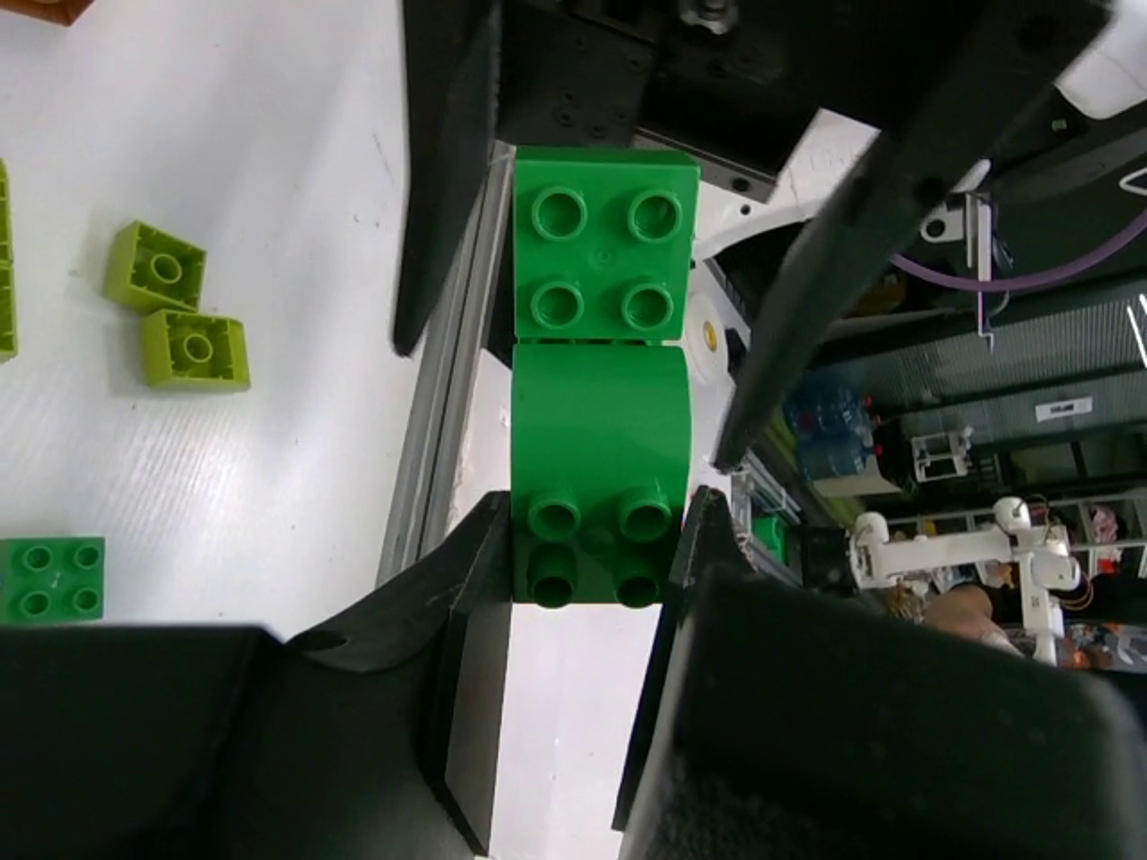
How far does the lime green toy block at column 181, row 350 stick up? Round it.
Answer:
1 in
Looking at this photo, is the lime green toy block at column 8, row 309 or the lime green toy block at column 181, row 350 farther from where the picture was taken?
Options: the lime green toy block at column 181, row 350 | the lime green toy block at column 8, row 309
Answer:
the lime green toy block at column 181, row 350
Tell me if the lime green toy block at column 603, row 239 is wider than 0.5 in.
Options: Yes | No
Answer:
Yes
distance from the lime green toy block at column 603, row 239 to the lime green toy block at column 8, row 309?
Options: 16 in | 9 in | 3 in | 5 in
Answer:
9 in
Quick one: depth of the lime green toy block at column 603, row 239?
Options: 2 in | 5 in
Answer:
5 in
